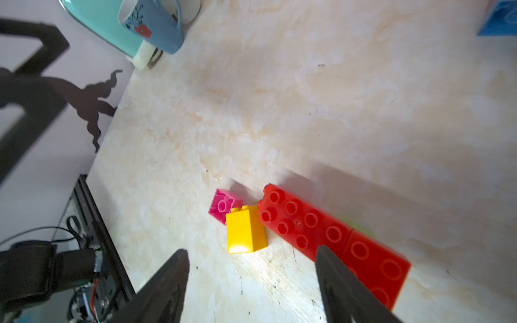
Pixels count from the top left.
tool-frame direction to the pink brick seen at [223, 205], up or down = down
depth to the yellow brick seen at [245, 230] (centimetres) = 18.9
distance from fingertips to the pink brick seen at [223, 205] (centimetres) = 14.0
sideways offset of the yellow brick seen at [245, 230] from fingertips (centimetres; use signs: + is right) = -0.7
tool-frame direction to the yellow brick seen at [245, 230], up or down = down
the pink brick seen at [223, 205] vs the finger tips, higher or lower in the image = higher
